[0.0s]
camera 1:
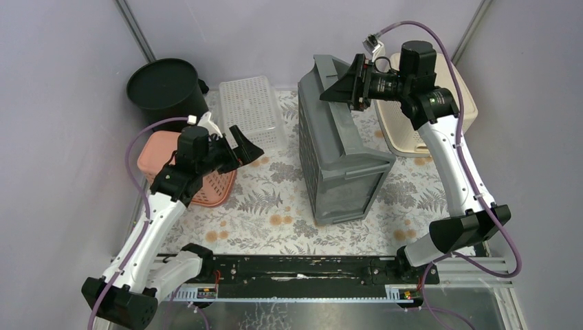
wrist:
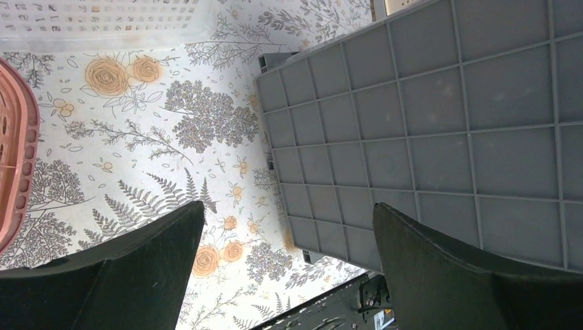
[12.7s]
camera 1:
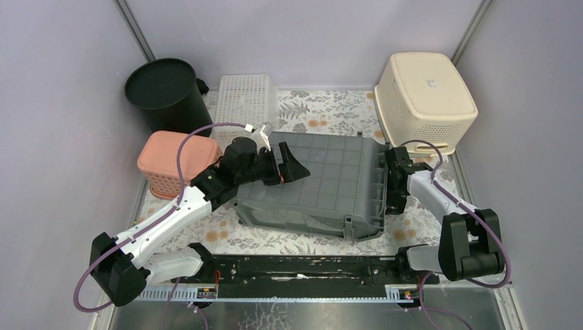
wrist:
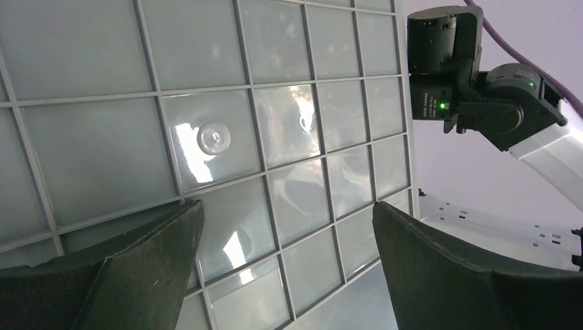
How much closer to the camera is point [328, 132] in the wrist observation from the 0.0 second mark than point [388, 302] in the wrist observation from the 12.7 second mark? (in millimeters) 402 mm
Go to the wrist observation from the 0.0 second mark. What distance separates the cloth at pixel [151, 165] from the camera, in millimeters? around 335 mm
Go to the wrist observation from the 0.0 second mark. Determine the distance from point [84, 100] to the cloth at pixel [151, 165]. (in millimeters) around 91 mm
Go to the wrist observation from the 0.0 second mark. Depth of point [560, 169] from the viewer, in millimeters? around 190 mm
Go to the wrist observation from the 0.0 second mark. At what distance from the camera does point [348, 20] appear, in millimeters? around 563 mm
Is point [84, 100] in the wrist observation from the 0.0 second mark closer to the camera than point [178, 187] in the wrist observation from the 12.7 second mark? nope
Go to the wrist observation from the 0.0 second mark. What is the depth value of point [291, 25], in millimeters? around 472 mm
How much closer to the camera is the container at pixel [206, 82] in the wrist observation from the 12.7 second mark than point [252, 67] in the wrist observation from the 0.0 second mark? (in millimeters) 257 mm
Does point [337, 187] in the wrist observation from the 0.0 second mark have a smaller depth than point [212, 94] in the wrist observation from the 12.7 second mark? nope
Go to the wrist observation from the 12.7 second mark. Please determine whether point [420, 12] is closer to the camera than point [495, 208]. yep
